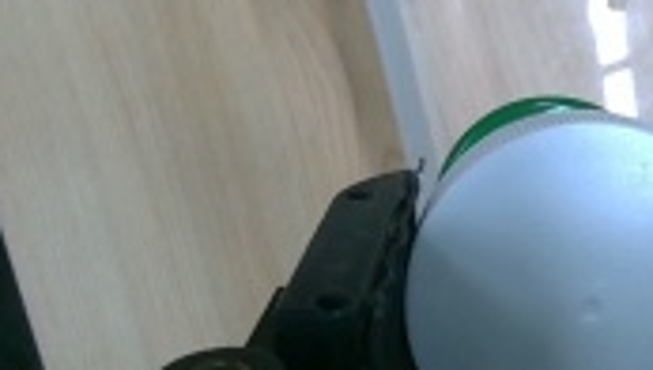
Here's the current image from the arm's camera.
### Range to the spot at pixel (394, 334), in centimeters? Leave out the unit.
8

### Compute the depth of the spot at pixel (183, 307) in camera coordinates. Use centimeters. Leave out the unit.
30

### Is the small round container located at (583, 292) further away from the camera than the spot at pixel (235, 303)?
no

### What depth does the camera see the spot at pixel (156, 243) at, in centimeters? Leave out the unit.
30

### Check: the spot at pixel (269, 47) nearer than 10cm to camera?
no

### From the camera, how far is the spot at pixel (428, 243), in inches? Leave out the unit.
3

